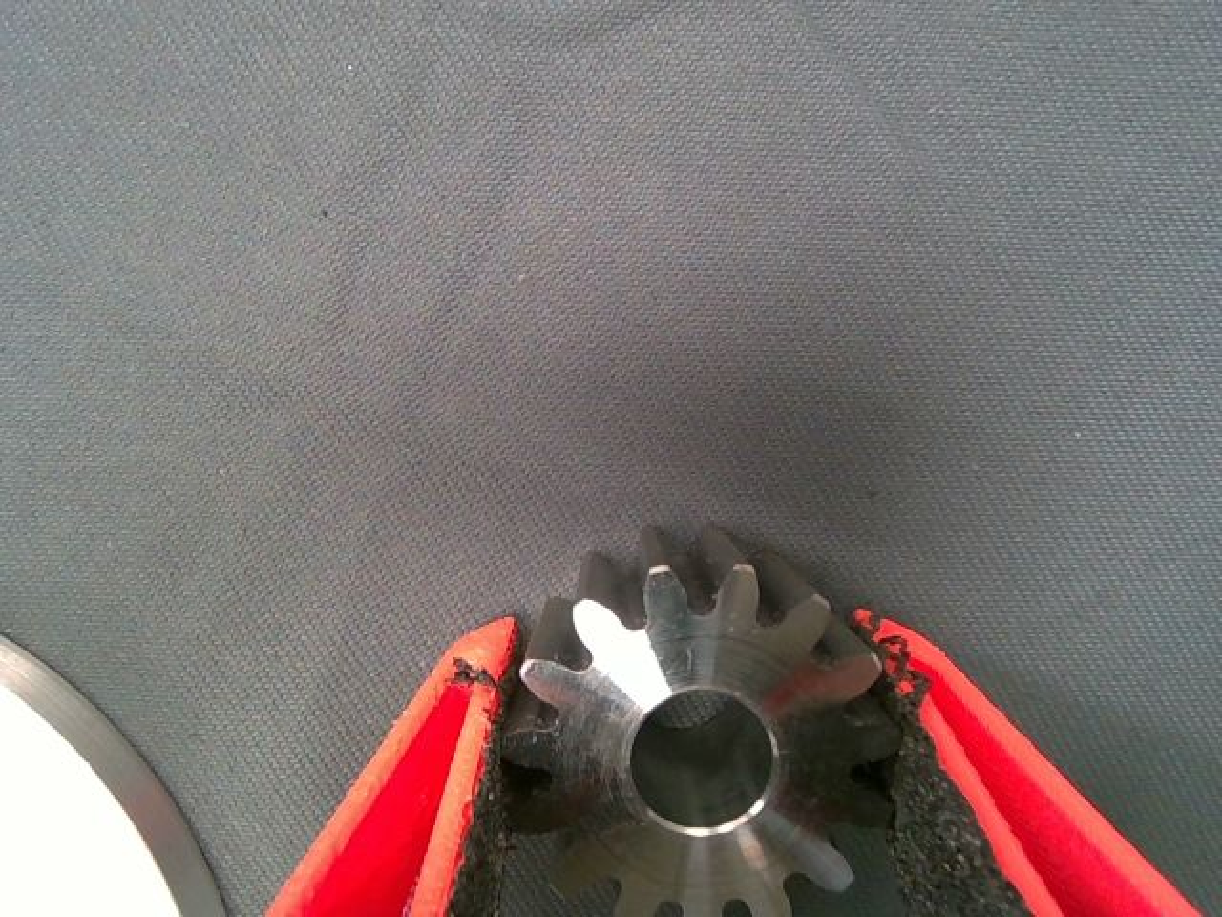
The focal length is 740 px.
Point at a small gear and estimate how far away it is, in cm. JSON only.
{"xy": [694, 736], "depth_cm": 8.5}
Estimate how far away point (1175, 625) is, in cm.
10.0
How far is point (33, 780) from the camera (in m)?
0.091
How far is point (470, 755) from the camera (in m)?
0.070
